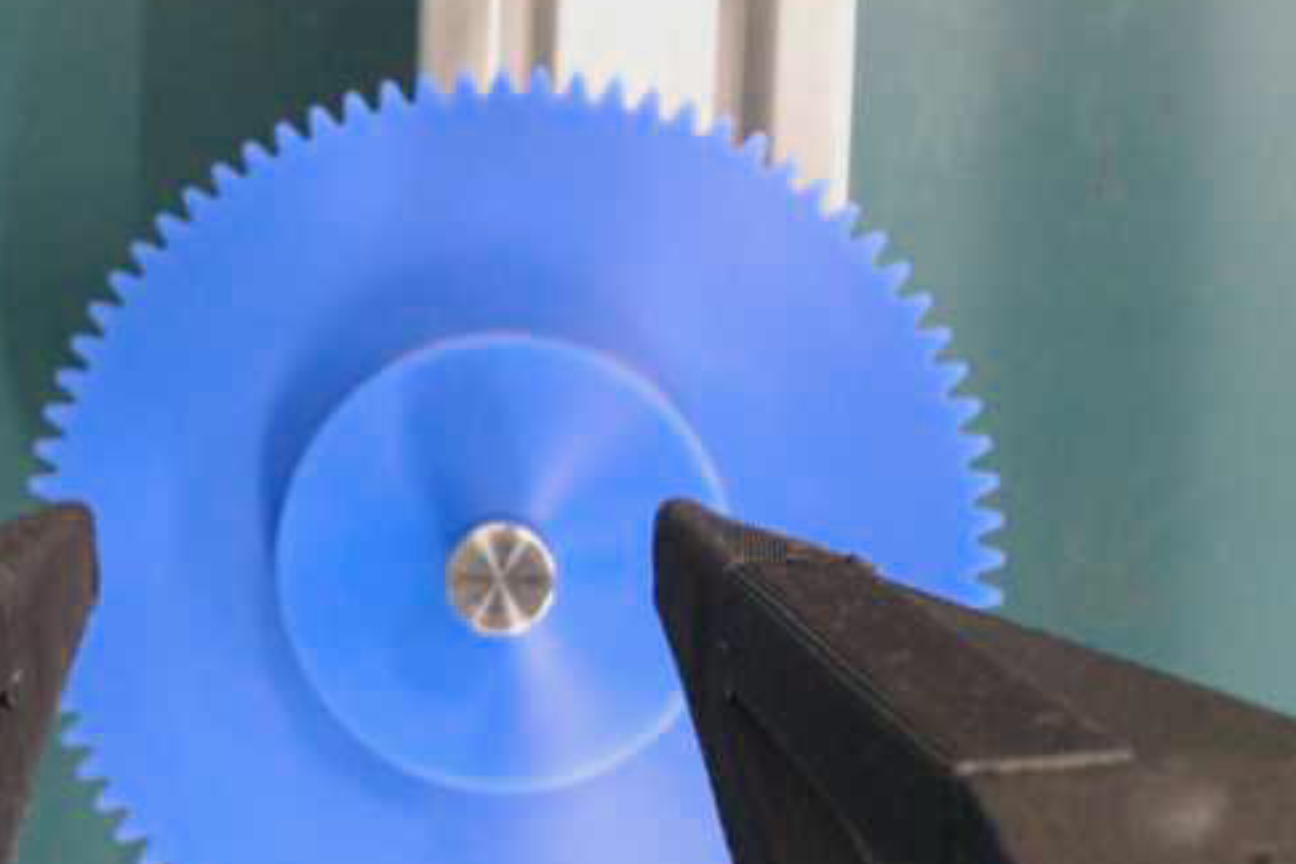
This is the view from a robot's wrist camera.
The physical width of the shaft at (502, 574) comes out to 0.5in.
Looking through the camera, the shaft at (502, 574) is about 7.6in away.
